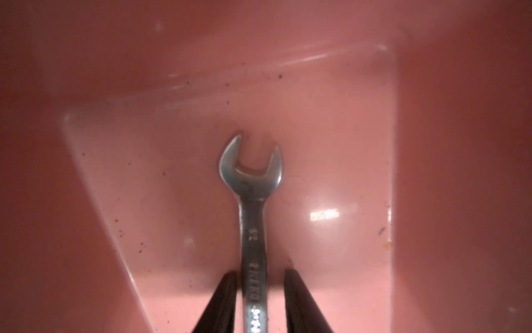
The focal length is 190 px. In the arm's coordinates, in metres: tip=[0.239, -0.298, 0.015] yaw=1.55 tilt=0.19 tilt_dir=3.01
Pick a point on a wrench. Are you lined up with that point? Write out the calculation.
Wrench: at (252, 188)
Where the gripper would land: (263, 274)
Offset right in the picture: about -0.005 m
Offset up in the picture: about 0.046 m
Picture right, in the arm's axes = (cos(yaw), sin(yaw)) = (cos(1.55), sin(1.55)) = (0.021, 1.000)
Picture up, in the arm's axes = (-sin(yaw), cos(yaw)) = (-1.000, 0.021)
Move = offset right * picture right + offset up * picture up = -0.005 * (0.021, 1.000) + 0.046 * (-1.000, 0.021) = (-0.046, -0.004) m
New position = tip + move = (0.239, -0.298) + (-0.046, -0.004) = (0.193, -0.302) m
Distance to move = sqrt((-0.046)^2 + (-0.004)^2) = 0.046 m
Lined up (within 0.02 m)? 0.046 >= 0.02, so no
